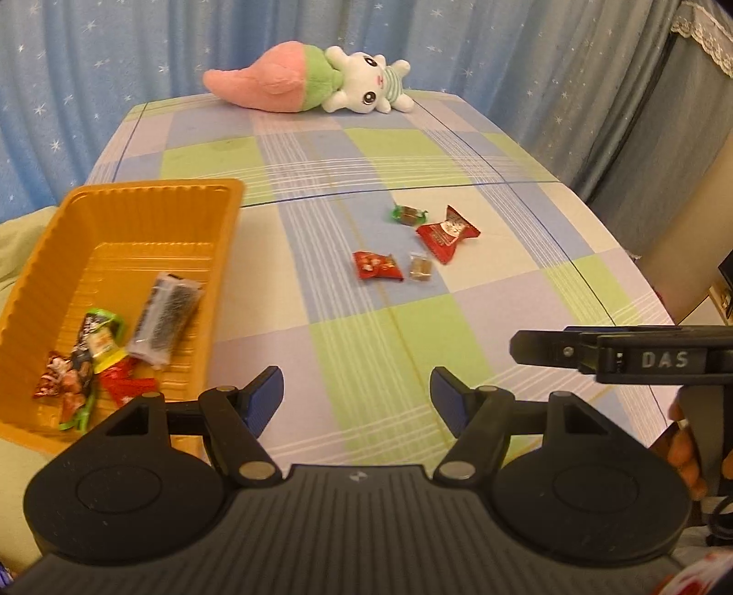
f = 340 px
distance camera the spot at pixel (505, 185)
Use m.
0.503 m
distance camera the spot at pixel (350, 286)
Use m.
0.330 m
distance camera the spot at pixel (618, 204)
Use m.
1.072 m
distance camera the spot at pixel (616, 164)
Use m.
1.052 m
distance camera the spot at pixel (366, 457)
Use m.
0.232 m
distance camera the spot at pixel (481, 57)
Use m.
0.791 m
